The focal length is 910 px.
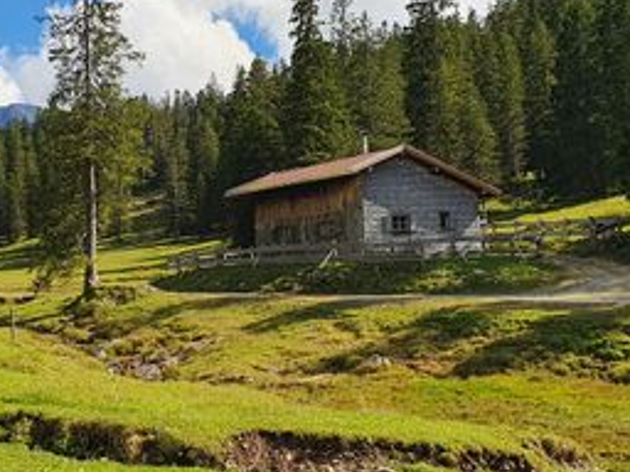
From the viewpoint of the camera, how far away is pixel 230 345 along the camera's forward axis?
134 ft

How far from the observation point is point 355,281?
2074 inches

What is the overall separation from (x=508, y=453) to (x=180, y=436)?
298 inches

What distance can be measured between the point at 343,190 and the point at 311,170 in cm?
504

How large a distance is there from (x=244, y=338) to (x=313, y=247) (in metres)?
16.5

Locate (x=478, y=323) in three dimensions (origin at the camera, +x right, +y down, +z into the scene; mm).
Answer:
(6717, 3653, 39496)

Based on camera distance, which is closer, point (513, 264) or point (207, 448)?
point (207, 448)

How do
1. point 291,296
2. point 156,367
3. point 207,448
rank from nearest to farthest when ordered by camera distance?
1. point 207,448
2. point 156,367
3. point 291,296

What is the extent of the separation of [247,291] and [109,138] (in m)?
12.5

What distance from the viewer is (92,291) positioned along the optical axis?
52.9 metres

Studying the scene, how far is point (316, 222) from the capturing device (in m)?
60.9

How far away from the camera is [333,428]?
858 inches

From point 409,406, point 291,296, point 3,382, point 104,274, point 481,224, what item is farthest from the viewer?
point 104,274

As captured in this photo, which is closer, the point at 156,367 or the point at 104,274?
the point at 156,367

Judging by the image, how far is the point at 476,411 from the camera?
30214 mm

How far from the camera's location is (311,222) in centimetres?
6136

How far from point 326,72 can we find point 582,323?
44668 millimetres

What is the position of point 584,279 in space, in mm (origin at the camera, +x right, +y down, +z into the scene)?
(13336, 2143, 47978)

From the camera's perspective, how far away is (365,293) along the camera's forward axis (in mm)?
50075

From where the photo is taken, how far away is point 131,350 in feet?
140

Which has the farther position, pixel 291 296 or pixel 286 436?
pixel 291 296

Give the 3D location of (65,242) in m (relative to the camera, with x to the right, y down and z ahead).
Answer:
(-16.02, 0.41, 56.81)

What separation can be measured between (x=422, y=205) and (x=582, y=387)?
1043 inches
